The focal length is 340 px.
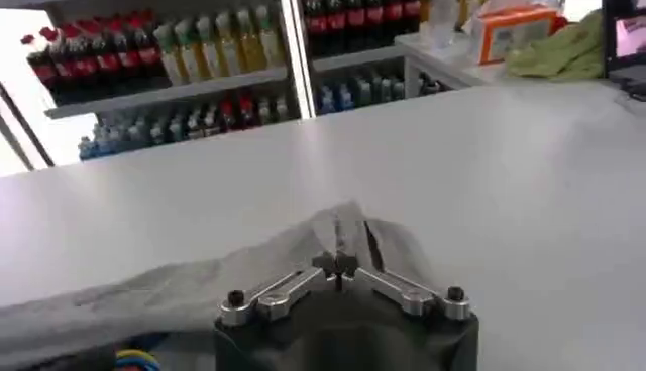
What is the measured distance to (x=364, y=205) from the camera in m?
0.356

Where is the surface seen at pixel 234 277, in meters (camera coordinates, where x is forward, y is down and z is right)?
(0.276, 0.071, -0.076)

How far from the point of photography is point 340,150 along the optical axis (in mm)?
468

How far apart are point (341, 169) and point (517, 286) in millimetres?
237

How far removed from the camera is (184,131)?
1.332m

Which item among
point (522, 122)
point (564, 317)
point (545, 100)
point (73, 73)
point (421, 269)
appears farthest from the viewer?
point (73, 73)

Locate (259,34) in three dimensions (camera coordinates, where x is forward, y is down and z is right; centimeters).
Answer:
(118.8, -56.0, -24.0)

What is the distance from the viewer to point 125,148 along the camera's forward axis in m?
1.299

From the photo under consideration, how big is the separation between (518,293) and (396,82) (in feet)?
4.074

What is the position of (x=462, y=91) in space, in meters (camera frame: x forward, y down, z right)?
(0.599, -0.181, 0.245)

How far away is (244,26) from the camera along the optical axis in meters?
1.170

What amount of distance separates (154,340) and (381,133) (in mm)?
382

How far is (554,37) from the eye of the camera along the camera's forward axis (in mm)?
587

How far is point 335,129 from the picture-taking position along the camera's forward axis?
1.738 ft

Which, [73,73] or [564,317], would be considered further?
[73,73]

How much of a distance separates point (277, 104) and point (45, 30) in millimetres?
832

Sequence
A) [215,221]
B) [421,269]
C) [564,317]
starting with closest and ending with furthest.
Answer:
[564,317], [421,269], [215,221]

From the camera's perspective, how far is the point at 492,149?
0.417 metres

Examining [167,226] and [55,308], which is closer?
[55,308]

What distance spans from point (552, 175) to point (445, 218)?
13.9cm

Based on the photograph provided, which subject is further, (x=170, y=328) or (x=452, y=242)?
(x=452, y=242)

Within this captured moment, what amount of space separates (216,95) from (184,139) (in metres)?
0.257

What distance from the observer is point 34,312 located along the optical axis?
0.909ft
